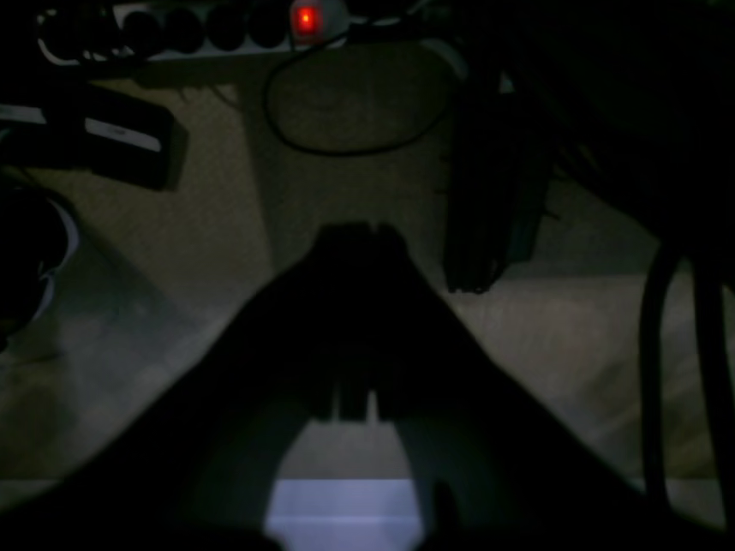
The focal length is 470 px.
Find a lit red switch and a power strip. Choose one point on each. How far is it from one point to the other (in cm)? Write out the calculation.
Lit red switch: at (307, 20), depth ≈ 43.7 cm
Power strip: at (193, 29), depth ≈ 44.2 cm
Difference in the image plane ≈ 10.9 cm
Depth difference = 44.2 − 43.7 = 0.5 cm
Straight-line distance = √(difference in the image plane² + depth difference²) = √(10.9² + 0.5²) = 10.9 cm
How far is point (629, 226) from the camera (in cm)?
71.6
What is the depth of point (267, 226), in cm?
68.4
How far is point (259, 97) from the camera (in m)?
0.567
